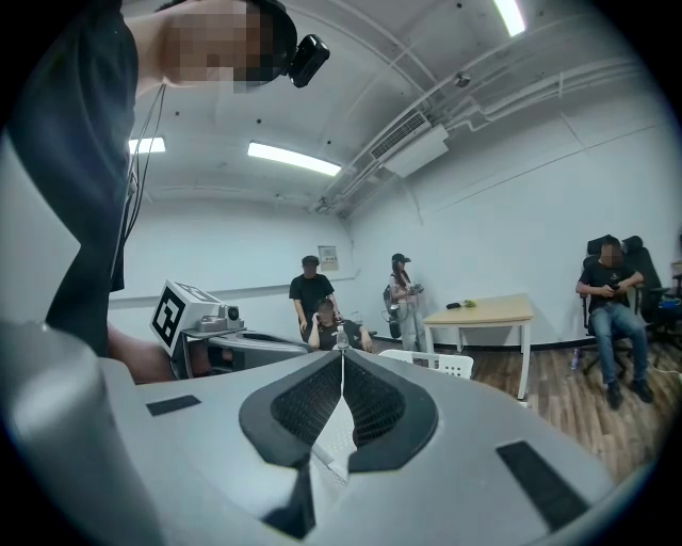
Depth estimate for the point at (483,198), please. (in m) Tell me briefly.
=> Looks like 1.60 m.
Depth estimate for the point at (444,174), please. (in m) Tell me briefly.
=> Looks like 1.97 m.
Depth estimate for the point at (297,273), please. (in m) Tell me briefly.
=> Looks like 3.03 m.
